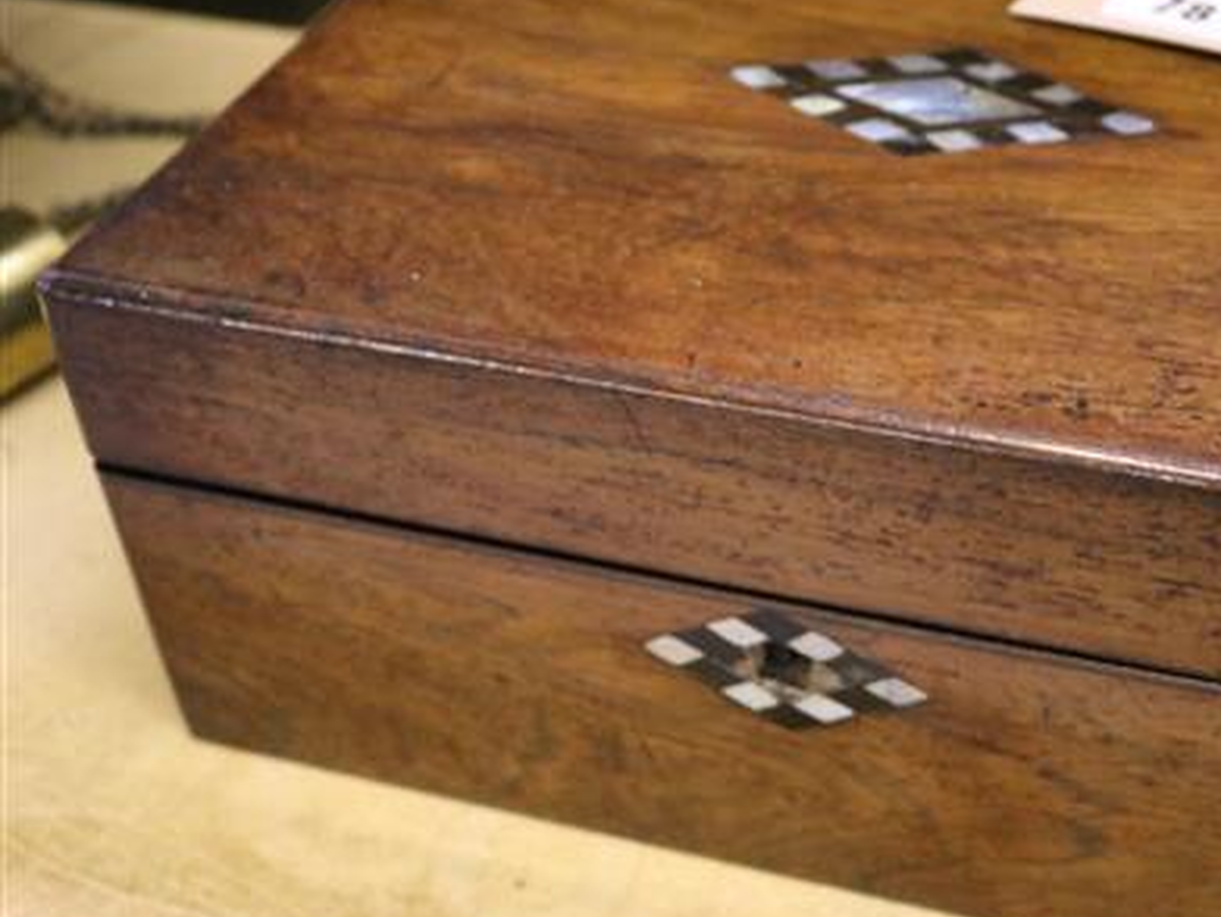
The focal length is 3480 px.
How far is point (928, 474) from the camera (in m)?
0.612
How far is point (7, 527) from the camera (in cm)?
77.5
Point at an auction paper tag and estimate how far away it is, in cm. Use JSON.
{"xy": [1188, 10], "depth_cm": 72.2}
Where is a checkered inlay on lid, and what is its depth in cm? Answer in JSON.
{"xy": [940, 101], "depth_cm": 69.5}
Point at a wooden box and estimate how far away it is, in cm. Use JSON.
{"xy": [922, 420], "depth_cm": 61.0}
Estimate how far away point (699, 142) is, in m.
0.683
